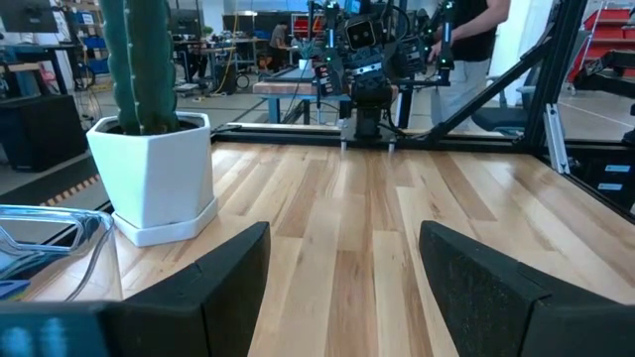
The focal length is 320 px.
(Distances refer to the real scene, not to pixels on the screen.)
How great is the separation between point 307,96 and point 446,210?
143.2cm

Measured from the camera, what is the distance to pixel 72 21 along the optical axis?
12.330 feet

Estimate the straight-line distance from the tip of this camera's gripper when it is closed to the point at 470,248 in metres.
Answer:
0.039

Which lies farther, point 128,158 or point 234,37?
point 234,37

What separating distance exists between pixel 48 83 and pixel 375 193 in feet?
14.341

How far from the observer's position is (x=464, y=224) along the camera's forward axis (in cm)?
44.4

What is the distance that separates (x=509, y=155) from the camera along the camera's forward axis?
0.710 m

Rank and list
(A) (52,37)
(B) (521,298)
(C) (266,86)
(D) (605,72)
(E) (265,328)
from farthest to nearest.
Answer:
1. (A) (52,37)
2. (C) (266,86)
3. (D) (605,72)
4. (E) (265,328)
5. (B) (521,298)

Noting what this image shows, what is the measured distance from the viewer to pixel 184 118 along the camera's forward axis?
43.6cm

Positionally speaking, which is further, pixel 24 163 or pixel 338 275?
pixel 24 163

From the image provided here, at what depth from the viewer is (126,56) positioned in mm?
334

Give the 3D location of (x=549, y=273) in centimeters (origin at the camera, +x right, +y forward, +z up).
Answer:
(25.3, 35.1, -10.1)

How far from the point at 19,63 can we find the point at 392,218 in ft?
14.379

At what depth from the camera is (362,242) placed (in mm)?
406

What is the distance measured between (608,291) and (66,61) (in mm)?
4966

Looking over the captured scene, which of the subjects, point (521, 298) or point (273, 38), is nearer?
point (521, 298)

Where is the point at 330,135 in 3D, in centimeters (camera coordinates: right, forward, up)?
(2.8, 80.2, 11.5)

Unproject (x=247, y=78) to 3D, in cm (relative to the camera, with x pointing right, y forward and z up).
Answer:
(-109.7, 488.5, 156.2)

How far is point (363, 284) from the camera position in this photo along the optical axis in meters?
0.336

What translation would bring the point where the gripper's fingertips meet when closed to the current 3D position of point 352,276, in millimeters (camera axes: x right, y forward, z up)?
(26, 238, -83)

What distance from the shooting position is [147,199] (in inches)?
14.41

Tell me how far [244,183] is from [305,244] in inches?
8.35

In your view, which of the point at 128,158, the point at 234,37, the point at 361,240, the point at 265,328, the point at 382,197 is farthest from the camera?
the point at 234,37

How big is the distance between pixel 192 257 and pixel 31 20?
462.8cm

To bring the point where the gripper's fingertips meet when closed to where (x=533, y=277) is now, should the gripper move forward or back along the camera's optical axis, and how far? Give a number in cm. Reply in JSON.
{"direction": "back", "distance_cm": 4.1}

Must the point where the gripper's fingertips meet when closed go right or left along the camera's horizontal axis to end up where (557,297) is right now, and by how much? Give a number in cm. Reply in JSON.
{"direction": "right", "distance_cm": 3.4}

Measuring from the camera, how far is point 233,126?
862 millimetres
